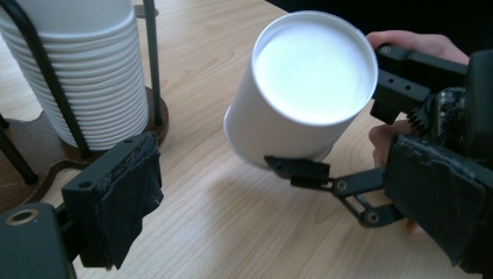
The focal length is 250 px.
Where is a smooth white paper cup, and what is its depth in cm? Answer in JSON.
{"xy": [308, 84], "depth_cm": 11.4}
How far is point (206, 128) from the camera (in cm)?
25.8
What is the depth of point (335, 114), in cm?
11.2
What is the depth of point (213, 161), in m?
0.233
